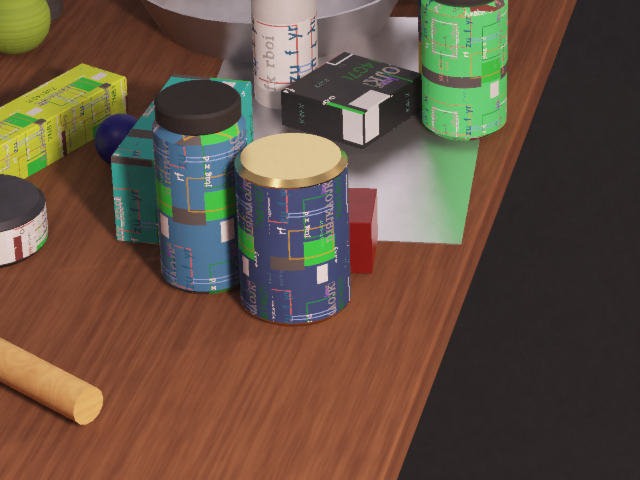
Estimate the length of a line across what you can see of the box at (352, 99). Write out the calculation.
Real size ≈ 9.4 cm
Edges: (292, 83), (411, 116)
Size in pixels = √((411 − 292)² + (116 − 83)²) = 123 px
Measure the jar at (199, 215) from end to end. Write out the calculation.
Real size ≈ 14.4 cm
Edges: (199, 80), (199, 294)
Size in pixels = 294 − 80 = 214 px
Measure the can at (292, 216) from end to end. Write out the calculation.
Real size ≈ 12.7 cm
Edges: (290, 133), (295, 326)
Size in pixels = √((295 − 290)² + (326 − 133)²) = 193 px
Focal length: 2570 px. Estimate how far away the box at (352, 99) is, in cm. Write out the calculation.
Distance = focal length × real size ÷ size in pixels = 2570 × 9.4 ÷ 123 = 196.4 cm
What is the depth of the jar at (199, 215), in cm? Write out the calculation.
Distance = focal length × real size ÷ size in pixels = 2570 × 14.4 ÷ 214 = 172.9 cm
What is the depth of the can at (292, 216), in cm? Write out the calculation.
Distance = focal length × real size ÷ size in pixels = 2570 × 12.7 ÷ 193 = 169.1 cm
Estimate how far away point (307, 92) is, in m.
1.94
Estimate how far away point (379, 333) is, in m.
1.69
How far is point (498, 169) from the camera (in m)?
1.89
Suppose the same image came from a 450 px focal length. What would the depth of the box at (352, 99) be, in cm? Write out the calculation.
Distance = focal length × real size ÷ size in pixels = 450 × 9.4 ÷ 123 = 34.4 cm
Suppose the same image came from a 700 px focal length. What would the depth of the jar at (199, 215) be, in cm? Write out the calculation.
Distance = focal length × real size ÷ size in pixels = 700 × 14.4 ÷ 214 = 47.1 cm
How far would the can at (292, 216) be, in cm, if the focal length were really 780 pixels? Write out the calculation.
Distance = focal length × real size ÷ size in pixels = 780 × 12.7 ÷ 193 = 51.3 cm
